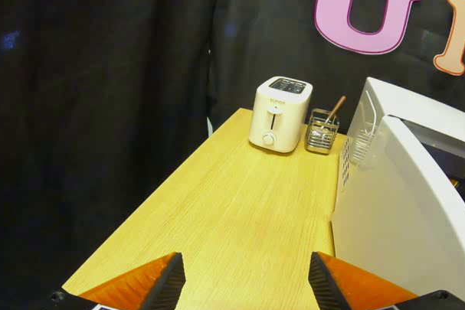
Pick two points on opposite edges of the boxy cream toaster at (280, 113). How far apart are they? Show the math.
True size: about 12.2 cm
Edge pixels: (253, 107), (303, 119)
Size in the image = sqrt((303 - 253)^2 + (119 - 107)^2) = 51 px
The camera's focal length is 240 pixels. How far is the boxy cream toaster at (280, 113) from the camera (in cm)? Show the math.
Distance from the camera = focal length * true size / size in the image = 240 * 12.2 / 51 = 57.4 cm
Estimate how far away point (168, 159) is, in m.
0.753
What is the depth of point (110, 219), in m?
0.549
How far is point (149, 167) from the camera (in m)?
0.666
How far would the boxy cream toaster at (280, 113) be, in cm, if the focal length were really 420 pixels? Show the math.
Distance from the camera = focal length * true size / size in the image = 420 * 12.2 / 51 = 100.5 cm
